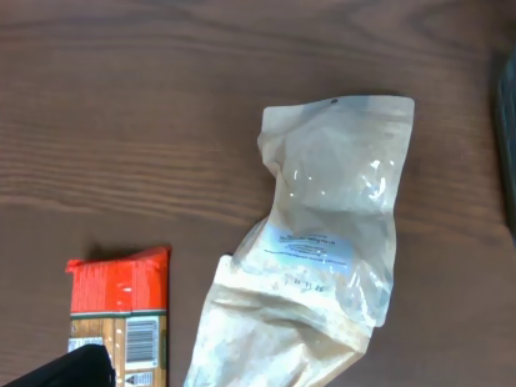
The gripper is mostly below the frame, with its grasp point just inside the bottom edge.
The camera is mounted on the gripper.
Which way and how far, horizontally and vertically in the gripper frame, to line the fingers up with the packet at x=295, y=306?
0.3 inches to the left, 5.9 inches down
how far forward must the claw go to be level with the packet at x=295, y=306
8.7 inches
